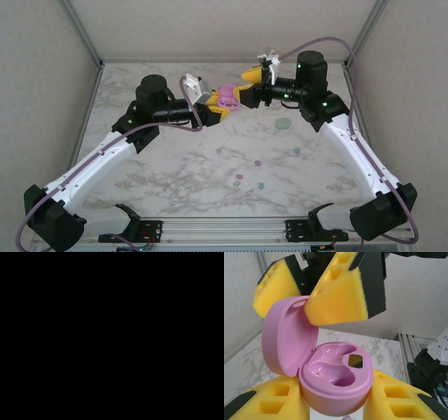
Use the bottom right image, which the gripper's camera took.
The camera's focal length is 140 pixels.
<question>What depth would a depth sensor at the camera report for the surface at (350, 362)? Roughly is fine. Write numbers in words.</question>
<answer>three inches</answer>
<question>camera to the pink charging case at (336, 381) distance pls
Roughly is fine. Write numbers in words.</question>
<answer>three inches</answer>
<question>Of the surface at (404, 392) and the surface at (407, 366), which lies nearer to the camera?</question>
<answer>the surface at (404, 392)</answer>
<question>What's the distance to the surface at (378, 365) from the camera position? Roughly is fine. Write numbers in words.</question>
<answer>twenty-two inches</answer>
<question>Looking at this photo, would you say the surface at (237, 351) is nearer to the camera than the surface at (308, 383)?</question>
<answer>no</answer>
